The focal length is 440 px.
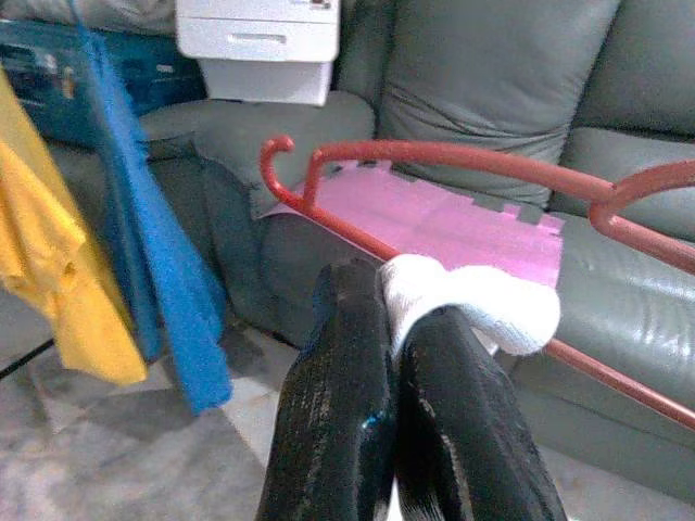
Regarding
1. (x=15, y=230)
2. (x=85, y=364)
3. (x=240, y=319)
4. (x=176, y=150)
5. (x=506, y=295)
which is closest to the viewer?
(x=506, y=295)

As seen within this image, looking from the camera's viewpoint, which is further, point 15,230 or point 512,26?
point 512,26

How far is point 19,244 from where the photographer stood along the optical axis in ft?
1.854

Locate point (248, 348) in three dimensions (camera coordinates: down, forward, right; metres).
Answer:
(0.229, 1.113, -0.255)

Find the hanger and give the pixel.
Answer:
[436,154]

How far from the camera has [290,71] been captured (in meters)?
1.005

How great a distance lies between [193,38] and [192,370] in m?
0.692

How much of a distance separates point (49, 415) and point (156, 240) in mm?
527

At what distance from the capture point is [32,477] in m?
0.808

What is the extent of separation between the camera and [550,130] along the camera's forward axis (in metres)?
1.094

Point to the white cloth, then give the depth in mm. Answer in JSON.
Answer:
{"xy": [477, 307], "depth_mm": 77}

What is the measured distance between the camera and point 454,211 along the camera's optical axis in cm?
96.8

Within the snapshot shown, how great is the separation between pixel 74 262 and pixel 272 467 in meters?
0.688

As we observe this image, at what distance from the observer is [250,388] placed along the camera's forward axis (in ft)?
3.311

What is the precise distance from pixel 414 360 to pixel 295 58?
1.015 m

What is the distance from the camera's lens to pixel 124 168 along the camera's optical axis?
0.633m

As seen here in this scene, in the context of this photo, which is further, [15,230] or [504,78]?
[504,78]

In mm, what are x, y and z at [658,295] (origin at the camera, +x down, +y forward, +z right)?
(68, 783, 556)

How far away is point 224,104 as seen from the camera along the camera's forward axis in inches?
39.54
